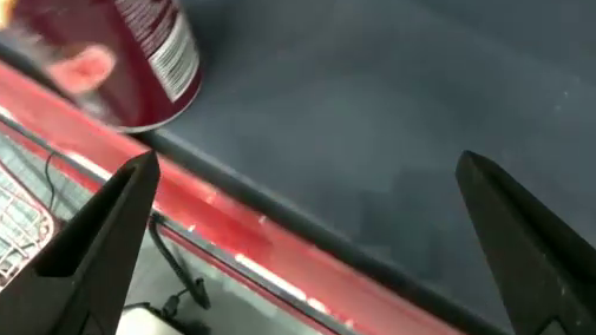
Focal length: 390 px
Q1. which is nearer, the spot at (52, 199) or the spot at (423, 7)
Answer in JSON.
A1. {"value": "spot at (423, 7)"}

